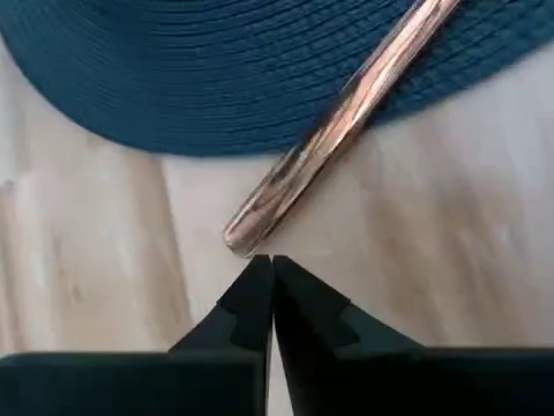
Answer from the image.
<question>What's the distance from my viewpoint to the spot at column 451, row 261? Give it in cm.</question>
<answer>That's 11.6 cm.</answer>
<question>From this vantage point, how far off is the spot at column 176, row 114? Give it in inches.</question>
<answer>Approximately 6.1 in.</answer>
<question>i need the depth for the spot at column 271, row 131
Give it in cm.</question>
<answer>It's roughly 13.9 cm from the lens.</answer>
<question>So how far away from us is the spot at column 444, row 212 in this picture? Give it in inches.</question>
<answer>The spot at column 444, row 212 sits about 4.6 in away.</answer>
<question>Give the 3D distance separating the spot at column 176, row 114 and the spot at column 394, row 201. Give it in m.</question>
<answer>Around 0.094 m.</answer>
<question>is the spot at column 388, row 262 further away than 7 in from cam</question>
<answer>no</answer>
